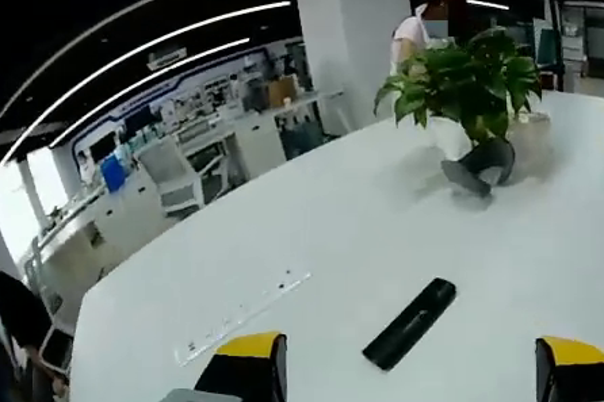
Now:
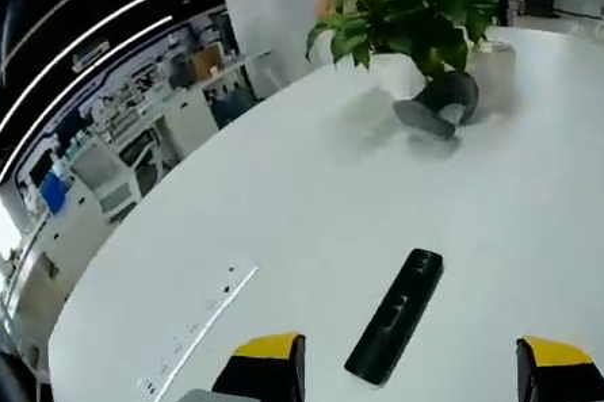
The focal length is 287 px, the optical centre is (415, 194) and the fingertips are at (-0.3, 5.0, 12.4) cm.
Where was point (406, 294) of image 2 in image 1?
[423, 309]
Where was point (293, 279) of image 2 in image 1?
[337, 287]
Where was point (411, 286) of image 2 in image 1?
[427, 304]
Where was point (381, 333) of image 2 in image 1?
[398, 332]
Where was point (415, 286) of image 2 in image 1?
[431, 304]
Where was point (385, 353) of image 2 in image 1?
[398, 346]
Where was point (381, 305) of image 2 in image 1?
[401, 313]
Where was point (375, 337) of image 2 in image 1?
[392, 334]
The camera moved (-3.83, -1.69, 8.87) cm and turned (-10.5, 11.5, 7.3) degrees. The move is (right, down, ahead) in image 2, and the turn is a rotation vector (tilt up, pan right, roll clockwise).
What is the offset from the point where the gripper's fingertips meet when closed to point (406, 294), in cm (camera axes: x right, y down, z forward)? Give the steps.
Match in image 1: (423, 309)
Lens distortion: too large to triangulate
Depth by eye ≈ 27.2 cm
Right of the camera ≈ -0.8 cm
Down from the camera ≈ 9.9 cm
From the fingertips = (right, down, depth) - fingertips = (-0.8, 9.9, 27.2) - (-0.3, 5.0, 12.4) = (-0.5, 4.9, 14.8) cm
Between the fingers? no
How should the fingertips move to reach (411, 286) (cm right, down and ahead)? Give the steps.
Match in image 1: (427, 304)
Lens distortion: too large to triangulate
Depth by eye ≈ 27.8 cm
Right of the camera ≈ -0.4 cm
Down from the camera ≈ 9.2 cm
From the fingertips = (right, down, depth) - fingertips = (-0.4, 9.2, 27.8) - (-0.3, 5.0, 12.4) = (-0.1, 4.2, 15.4) cm
Between the fingers? no
